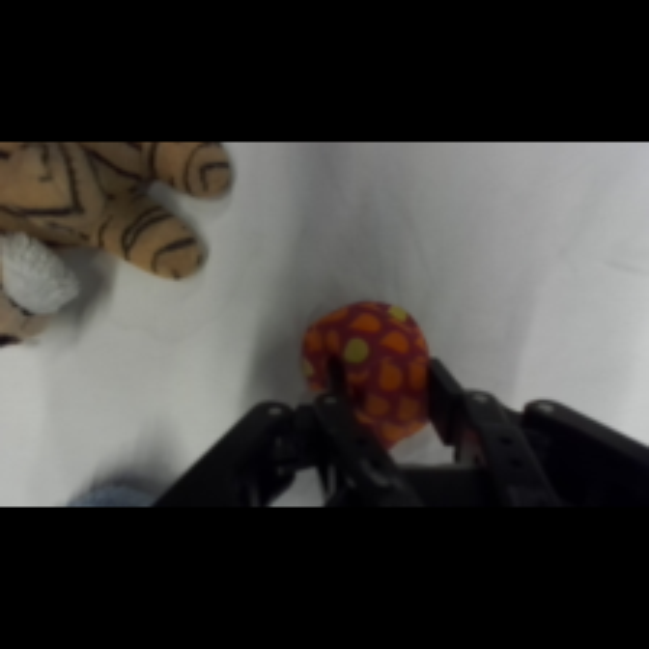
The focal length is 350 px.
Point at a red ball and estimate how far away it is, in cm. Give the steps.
Location: (369, 363)
Edges: (322, 320), (424, 401)
Size in pixels = sqrt((424 - 322)^2 + (401 - 320)^2) = 130 px
Physical size ≈ 5.5 cm
Distance = focal length * physical size / size in pixels = 350 * 5.5 / 130 = 14.8 cm
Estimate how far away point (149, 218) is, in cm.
15.1
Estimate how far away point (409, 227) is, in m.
0.185
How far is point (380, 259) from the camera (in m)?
0.184
